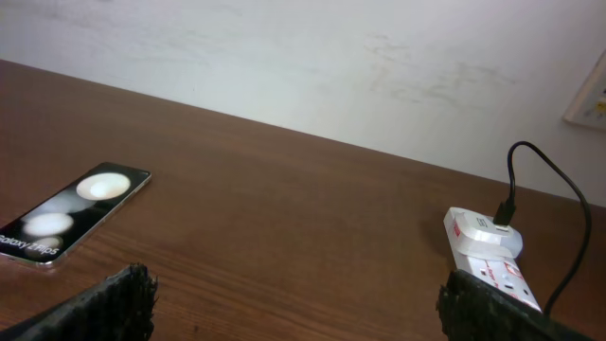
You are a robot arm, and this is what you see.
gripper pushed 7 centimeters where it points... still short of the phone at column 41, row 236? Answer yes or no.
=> Yes
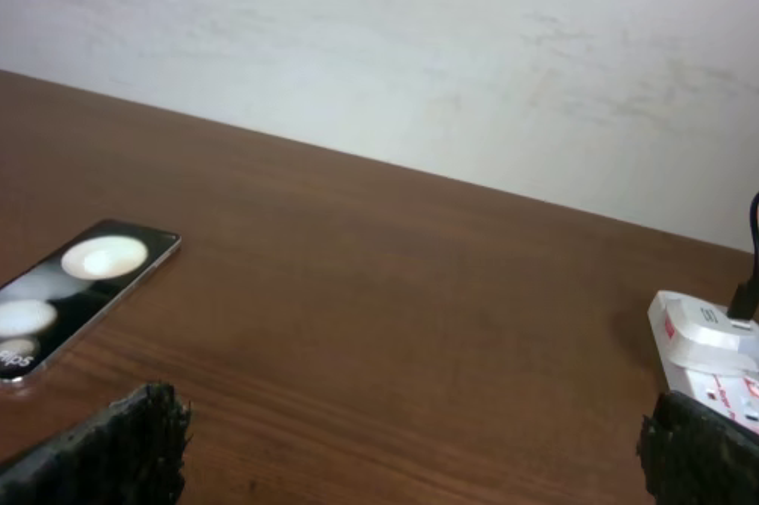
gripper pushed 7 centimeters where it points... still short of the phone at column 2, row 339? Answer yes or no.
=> Yes
